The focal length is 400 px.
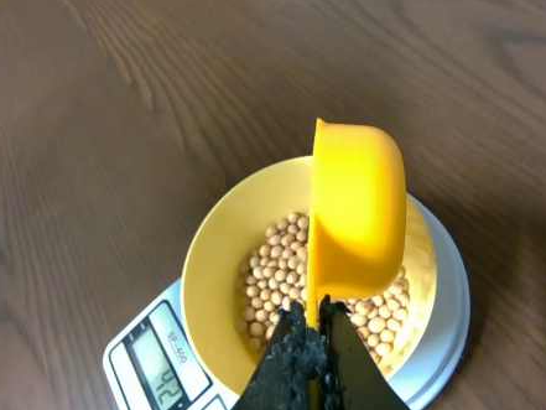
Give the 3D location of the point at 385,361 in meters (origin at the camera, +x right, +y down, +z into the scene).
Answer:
(0.051, 0.071, 0.180)

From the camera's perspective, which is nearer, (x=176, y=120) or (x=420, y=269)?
(x=420, y=269)

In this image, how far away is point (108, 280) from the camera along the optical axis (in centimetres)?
32.4

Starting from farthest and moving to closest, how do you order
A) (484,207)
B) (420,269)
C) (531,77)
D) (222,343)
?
(531,77), (484,207), (222,343), (420,269)

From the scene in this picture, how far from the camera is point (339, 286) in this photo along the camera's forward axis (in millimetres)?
105

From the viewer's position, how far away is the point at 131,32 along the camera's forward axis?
19.49 inches

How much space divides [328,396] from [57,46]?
60.5cm

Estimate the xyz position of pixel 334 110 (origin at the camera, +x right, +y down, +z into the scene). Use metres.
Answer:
(0.051, -0.077, 0.327)

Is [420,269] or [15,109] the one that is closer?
[420,269]

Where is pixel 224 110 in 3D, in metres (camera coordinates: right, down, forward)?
(-0.043, -0.086, 0.371)

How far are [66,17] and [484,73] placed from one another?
1.805 ft

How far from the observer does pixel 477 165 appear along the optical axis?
0.261m

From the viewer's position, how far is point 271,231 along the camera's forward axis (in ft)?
0.765

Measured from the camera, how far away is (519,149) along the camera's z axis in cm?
25.6

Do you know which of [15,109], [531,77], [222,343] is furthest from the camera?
[15,109]

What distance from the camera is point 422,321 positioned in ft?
0.496

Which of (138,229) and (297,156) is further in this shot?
(138,229)

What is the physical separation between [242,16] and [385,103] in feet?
0.696

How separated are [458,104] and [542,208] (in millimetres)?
99

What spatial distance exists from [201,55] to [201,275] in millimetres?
295

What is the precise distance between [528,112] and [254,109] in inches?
8.51

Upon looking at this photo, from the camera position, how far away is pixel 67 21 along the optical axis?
56.5 cm

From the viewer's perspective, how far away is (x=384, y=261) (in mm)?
106
